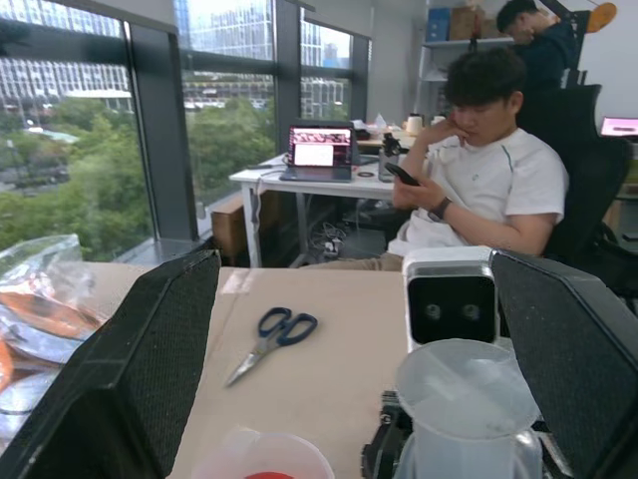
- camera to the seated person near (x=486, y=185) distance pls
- 1.071 m or so.
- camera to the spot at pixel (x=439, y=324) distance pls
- 0.174 m or so.
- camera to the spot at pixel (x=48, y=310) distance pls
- 0.430 m or so.
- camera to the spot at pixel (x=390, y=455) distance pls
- 0.152 m or so.
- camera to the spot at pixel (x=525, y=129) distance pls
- 1.156 m or so.
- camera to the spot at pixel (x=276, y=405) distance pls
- 0.422 m or so.
